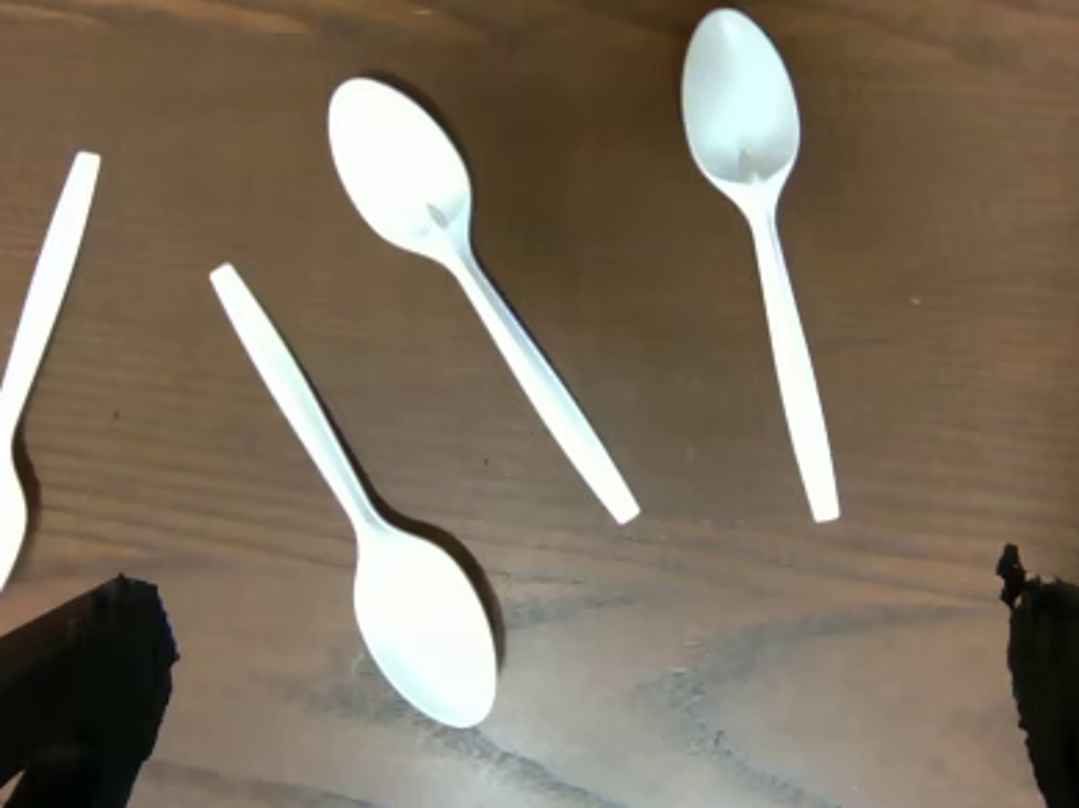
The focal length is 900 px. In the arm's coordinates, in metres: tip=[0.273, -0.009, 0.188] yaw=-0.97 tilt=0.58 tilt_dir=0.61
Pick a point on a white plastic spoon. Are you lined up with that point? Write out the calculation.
White plastic spoon: pixel (742, 114)
Going straight down, the gripper lands at: (581, 493)
Gap right in the picture ≈ 0.052 m
Gap up in the picture ≈ 0.125 m
Picture right, in the arm's axes = (cos(yaw), sin(yaw)) = (cos(-0.97), sin(-0.97)) = (0.565, -0.825)
Picture up, in the arm's axes = (-sin(yaw), cos(yaw)) = (0.825, 0.565)
Move = gap right * picture right + gap up * picture up = 0.052 * (0.565, -0.825) + 0.125 * (0.825, 0.565) = (0.133, 0.028) m
Goal = tip + move = (0.273, -0.009) + (0.133, 0.028) = (0.406, 0.019) m
Distance to move = sqrt(0.133^2 + 0.028^2) = 0.136 m
Lined up (within 0.02 m)? 0.136 >= 0.02, so no
